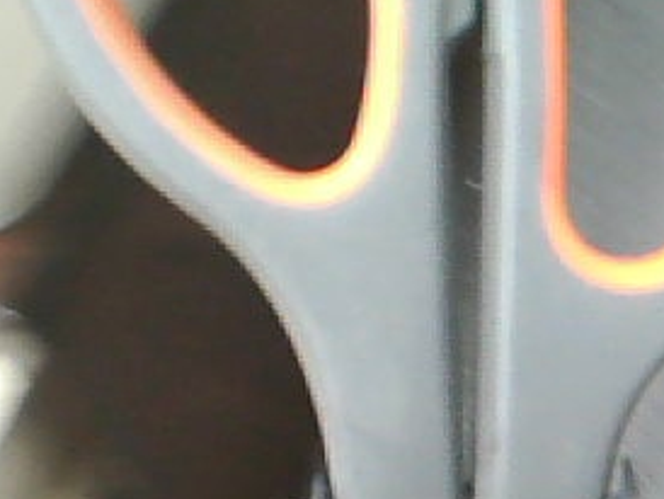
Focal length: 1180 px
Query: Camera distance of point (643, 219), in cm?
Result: 42.9 cm
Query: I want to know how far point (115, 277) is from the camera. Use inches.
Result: 8.5 in
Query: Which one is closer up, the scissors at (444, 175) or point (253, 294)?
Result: the scissors at (444, 175)
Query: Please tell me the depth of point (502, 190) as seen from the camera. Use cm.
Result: 11.2 cm
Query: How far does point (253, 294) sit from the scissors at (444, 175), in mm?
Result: 157 mm
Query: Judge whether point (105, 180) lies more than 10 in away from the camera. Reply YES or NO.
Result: NO
